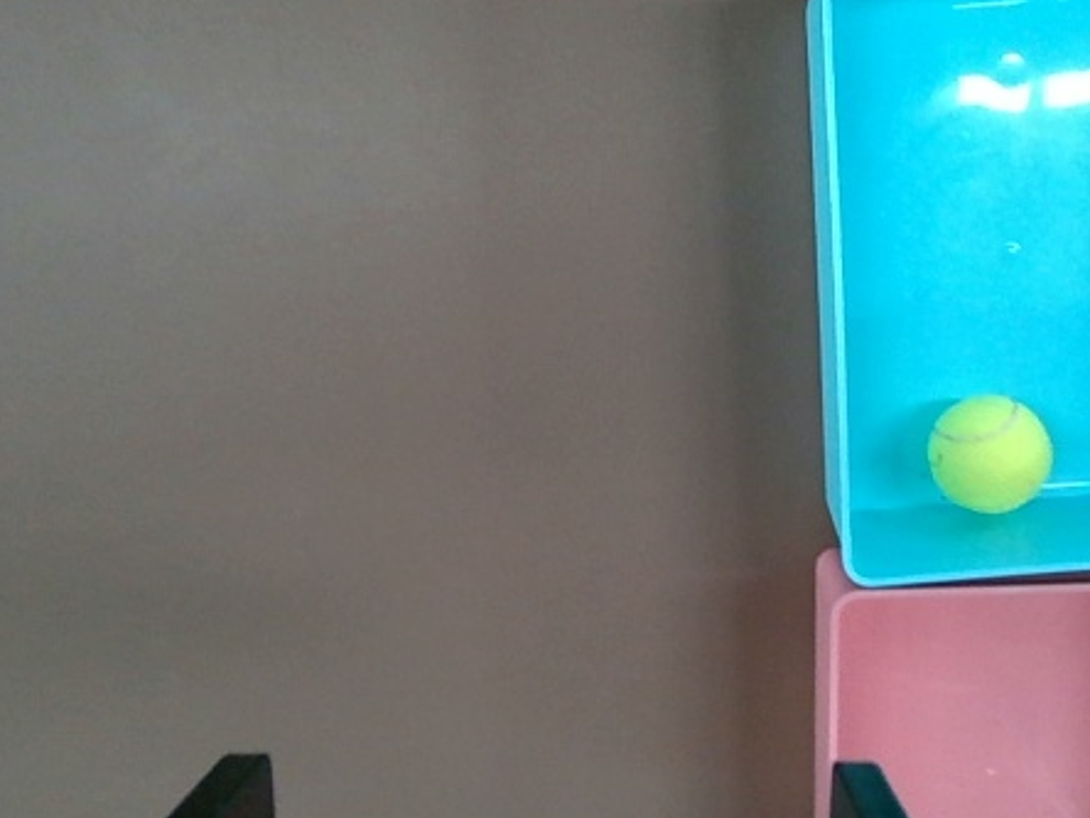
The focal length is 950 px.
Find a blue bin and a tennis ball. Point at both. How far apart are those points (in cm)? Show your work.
Blue bin: pixel (1083, 92), depth ~ 53.4 cm
Tennis ball: pixel (990, 448), depth ~ 53.6 cm
Difference in the image plane ~ 20.9 cm
Depth difference = 53.6 - 53.4 = 0.2 cm
Total distance = sqrt(difference in the image plane**2 + depth difference**2) = sqrt(20.9**2 + 0.2**2) = 20.9 cm
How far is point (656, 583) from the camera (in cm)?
59.6
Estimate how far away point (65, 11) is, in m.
0.540
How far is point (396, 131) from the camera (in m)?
0.548
